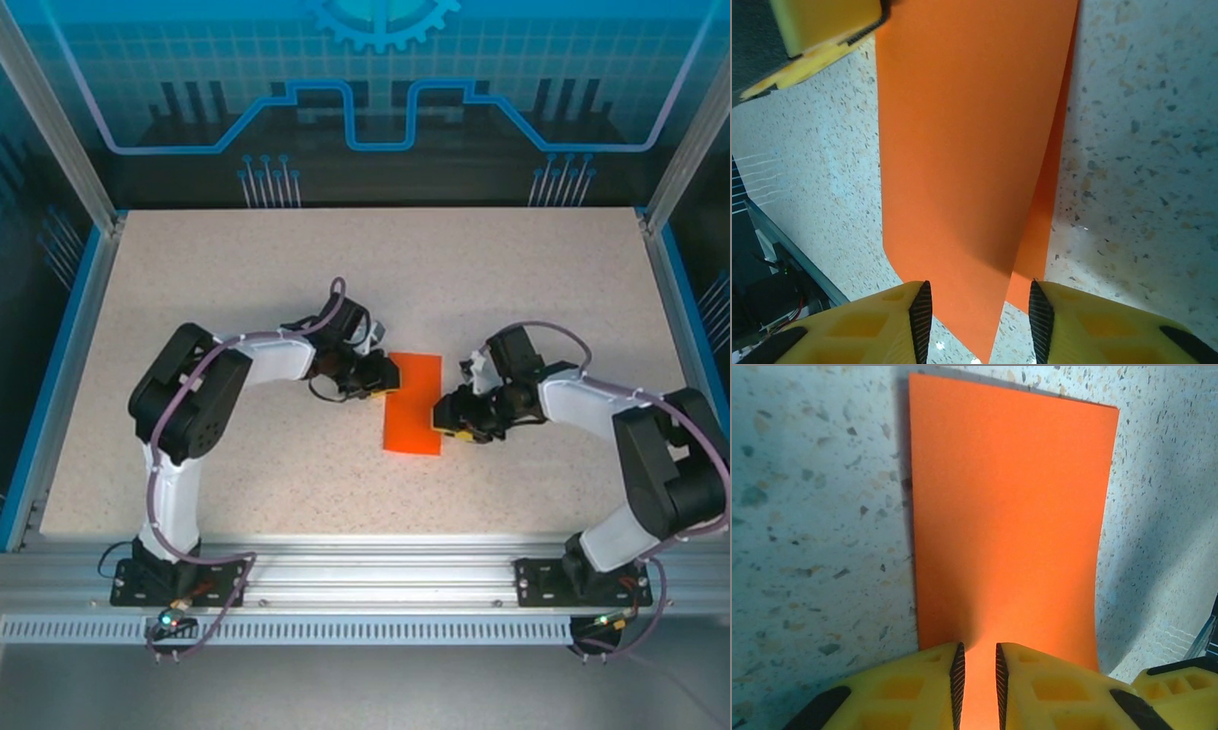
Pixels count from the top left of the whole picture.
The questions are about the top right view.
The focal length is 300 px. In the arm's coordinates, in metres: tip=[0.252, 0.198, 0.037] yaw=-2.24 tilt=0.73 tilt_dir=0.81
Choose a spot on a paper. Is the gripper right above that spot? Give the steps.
Paper: at (959, 151)
Where the gripper would land: (1032, 251)
Gap right in the image ≈ -0.037 m
Gap up in the image ≈ 0.033 m
Image right, in the arm's axes = (cos(yaw), sin(yaw)) = (cos(-2.24), sin(-2.24)) = (-0.620, -0.784)
Image up, in the arm's axes = (-sin(yaw), cos(yaw)) = (0.784, -0.620)
Move = gap right · image right + gap up · image up = -0.037 · (-0.620, -0.784) + 0.033 · (0.784, -0.620) = (0.049, 0.009) m
Goal = tip + move = (0.252, 0.198) + (0.049, 0.009) = (0.301, 0.207) m
Distance to move = √(0.049² + 0.009²) = 0.050 m
Lined up (within 0.02 m)? 0.050 ≥ 0.02, so no
